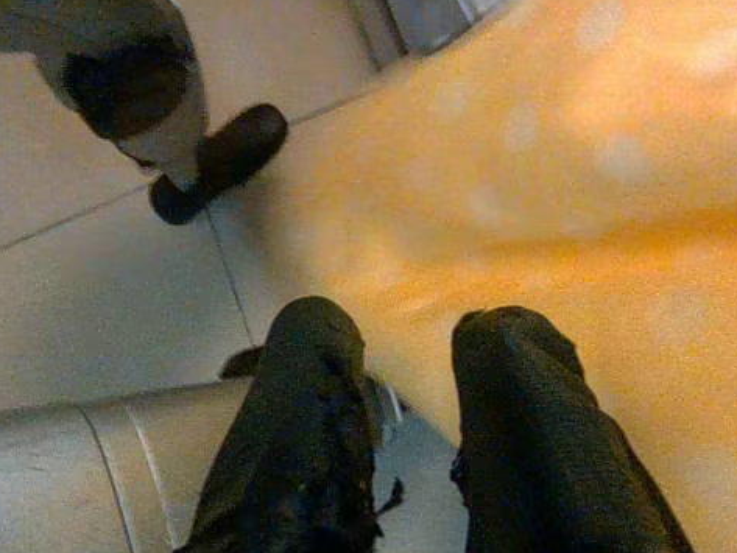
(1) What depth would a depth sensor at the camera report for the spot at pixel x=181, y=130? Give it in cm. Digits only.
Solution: 44.1
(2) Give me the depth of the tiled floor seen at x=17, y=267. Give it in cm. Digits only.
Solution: 74.3
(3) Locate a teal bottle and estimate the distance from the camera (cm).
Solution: no teal bottle visible
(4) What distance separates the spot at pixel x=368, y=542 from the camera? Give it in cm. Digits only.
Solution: 7.1
